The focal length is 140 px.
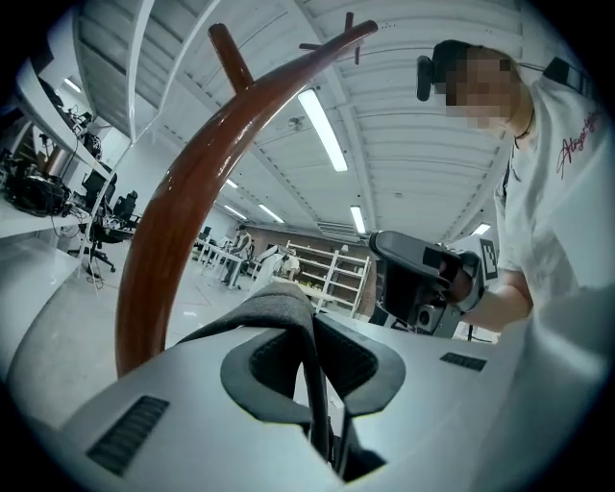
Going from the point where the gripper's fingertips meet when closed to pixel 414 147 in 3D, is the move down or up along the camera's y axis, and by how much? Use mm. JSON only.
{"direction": "up", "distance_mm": 1372}

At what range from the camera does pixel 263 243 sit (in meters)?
5.451

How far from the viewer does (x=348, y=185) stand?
2851 mm

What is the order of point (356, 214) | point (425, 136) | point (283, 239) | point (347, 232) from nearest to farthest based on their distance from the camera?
point (425, 136) → point (356, 214) → point (347, 232) → point (283, 239)

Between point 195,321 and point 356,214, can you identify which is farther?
point 356,214

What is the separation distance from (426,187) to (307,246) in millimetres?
3840

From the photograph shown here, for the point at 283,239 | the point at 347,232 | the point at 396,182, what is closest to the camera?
the point at 396,182

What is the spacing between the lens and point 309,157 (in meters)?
2.446

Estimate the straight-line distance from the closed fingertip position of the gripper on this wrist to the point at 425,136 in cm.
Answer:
235.1

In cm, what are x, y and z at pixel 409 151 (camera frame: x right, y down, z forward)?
(143.7, -130.6, 158.2)

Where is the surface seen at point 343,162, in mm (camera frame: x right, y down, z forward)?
(512, -1152, 1866)

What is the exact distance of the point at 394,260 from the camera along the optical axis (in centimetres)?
14.2

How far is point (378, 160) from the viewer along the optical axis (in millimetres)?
1987

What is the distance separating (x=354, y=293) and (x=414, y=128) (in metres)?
4.091

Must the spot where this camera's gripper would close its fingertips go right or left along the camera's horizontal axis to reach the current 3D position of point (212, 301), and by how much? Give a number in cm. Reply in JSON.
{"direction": "left", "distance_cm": 169.4}

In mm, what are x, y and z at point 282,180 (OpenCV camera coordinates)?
(-604, -1537, 3286)

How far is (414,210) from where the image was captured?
8.844 feet

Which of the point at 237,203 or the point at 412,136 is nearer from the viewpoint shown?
the point at 412,136

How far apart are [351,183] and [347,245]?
241.8 cm

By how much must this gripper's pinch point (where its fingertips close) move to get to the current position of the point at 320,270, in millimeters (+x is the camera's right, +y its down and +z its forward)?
(422, 806, 4567)

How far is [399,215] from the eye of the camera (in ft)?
10.180

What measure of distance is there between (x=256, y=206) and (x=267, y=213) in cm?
49.1

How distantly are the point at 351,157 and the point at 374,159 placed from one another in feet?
1.232

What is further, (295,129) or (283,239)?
(283,239)

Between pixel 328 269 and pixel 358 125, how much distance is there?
12.703 ft

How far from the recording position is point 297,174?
304.9 centimetres

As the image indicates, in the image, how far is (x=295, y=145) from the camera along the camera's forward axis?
2266 millimetres
